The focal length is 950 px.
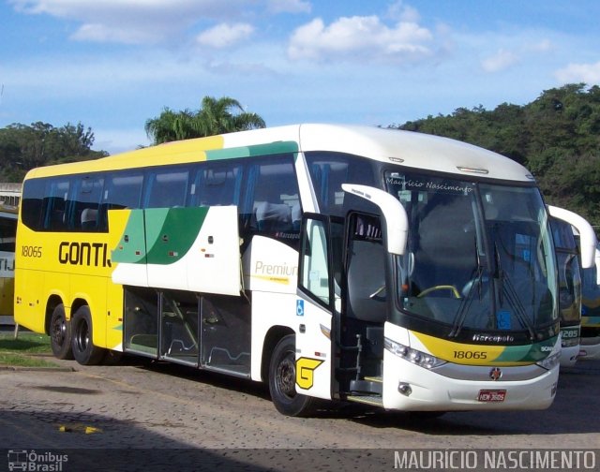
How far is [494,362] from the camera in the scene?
10.6 metres

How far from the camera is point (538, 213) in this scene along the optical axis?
1150 centimetres

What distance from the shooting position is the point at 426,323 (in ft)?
34.0

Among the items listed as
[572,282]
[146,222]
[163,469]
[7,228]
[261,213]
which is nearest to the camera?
[163,469]

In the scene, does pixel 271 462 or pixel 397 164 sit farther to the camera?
pixel 397 164

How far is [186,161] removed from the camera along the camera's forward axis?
14562 millimetres

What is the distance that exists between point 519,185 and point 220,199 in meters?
4.29

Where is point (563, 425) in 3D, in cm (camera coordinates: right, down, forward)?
(339, 244, 1221)

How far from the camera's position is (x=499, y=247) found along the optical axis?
1086 cm

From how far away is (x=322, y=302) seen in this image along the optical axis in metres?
11.3

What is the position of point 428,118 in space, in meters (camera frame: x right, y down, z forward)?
(9.08, -8.28, 67.00)

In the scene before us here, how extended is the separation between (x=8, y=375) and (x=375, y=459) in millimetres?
7433

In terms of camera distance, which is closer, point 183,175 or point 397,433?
point 397,433

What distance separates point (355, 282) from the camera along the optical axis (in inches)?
441

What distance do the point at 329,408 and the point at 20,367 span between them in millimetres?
5565

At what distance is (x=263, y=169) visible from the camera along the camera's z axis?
12750 mm

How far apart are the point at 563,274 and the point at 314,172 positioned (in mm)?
8142

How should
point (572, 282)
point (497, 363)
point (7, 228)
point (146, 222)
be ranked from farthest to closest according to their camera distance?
point (7, 228), point (572, 282), point (146, 222), point (497, 363)

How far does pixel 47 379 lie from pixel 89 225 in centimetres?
360

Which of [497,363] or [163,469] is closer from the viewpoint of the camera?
[163,469]

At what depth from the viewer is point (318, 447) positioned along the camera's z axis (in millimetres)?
9875

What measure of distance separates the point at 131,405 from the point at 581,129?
53.9 m

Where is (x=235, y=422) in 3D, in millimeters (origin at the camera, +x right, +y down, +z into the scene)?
(-761, 2216, 11273)
